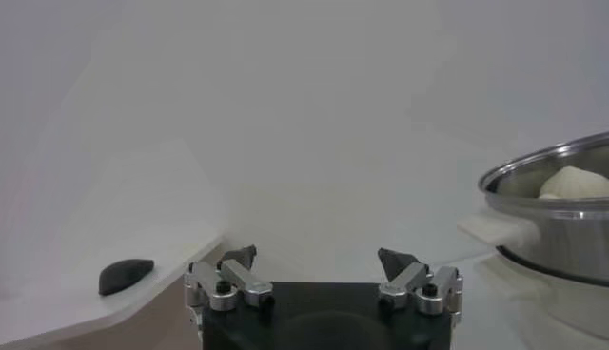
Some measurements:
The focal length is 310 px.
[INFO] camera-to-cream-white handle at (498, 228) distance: 31.4 centimetres
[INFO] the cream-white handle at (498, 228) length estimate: 8.1 centimetres
